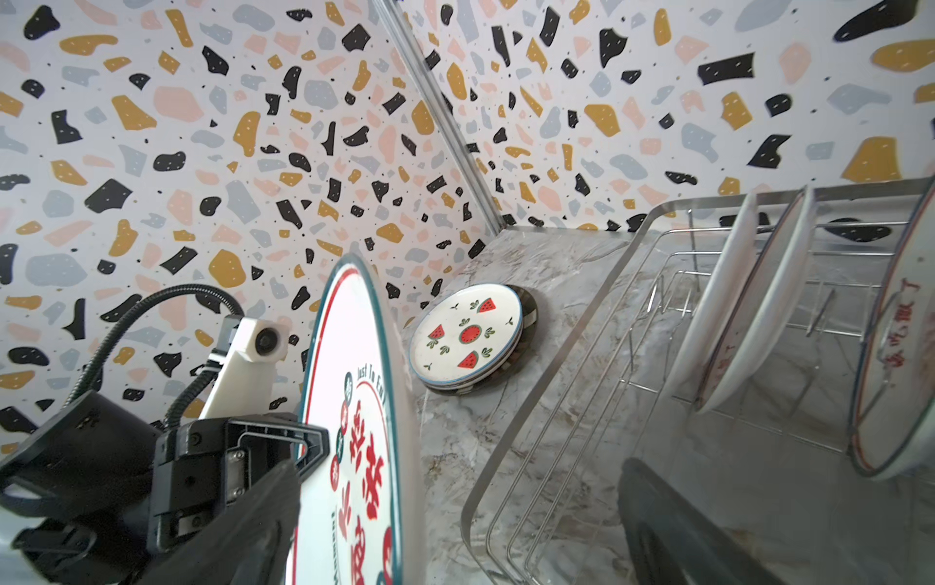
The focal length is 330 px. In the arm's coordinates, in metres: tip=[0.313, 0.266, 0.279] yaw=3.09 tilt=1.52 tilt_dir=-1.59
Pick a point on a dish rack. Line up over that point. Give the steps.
Dish rack: pixel (755, 459)
Going straight down, the gripper lands at: (462, 477)
Error right in the picture ≈ 0.141 m
Error up in the picture ≈ 0.115 m
Picture right, in the arm's axes = (cos(yaw), sin(yaw)) = (cos(3.09), sin(3.09)) = (-0.999, 0.052)
Picture up, in the arm's axes = (-sin(yaw), cos(yaw)) = (-0.052, -0.999)
Move = error right · picture right + error up · picture up = 0.141 · (-0.999, 0.052) + 0.115 · (-0.052, -0.999) = (-0.147, -0.108) m
Target = tip + move = (0.313, 0.266) + (-0.147, -0.108) = (0.166, 0.158) m
Length of the move = √((-0.147)² + (-0.108)²) = 0.182 m
Lined up before the move (within 0.02 m)? 0.182 ≥ 0.02, so no
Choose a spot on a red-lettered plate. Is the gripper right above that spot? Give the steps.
Red-lettered plate: pixel (362, 520)
Going straight down, the gripper lands at: (462, 477)
Error right in the picture ≈ -0.073 m
Error up in the picture ≈ 0.022 m, after correcting for the viewing angle (in raw pixels, the point is below the landing spot)
Picture right, in the arm's axes = (cos(yaw), sin(yaw)) = (cos(3.09), sin(3.09)) = (-0.999, 0.052)
Picture up, in the arm's axes = (-sin(yaw), cos(yaw)) = (-0.052, -0.999)
Move = error right · picture right + error up · picture up = -0.073 · (-0.999, 0.052) + 0.022 · (-0.052, -0.999) = (0.072, -0.026) m
Target = tip + move = (0.313, 0.266) + (0.072, -0.026) = (0.385, 0.240) m
Length of the move = √(0.072² + (-0.026)²) = 0.077 m
Lined up (within 0.02 m)? 0.077 ≥ 0.02, so no
